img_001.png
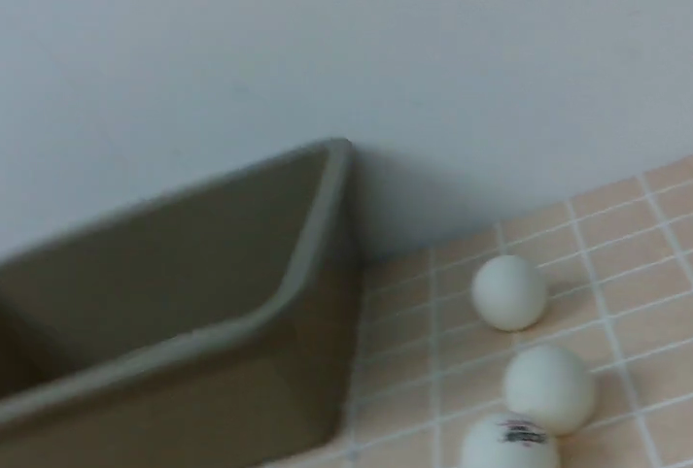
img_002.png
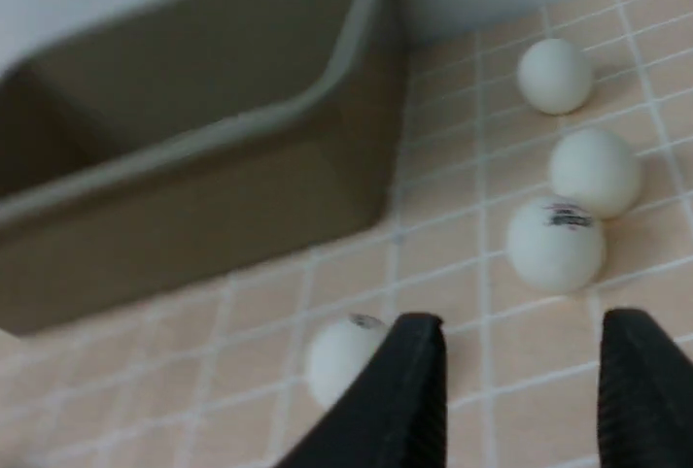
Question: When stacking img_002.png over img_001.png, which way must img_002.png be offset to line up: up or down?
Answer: down

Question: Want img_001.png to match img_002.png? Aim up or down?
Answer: down

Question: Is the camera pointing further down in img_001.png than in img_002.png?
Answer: no

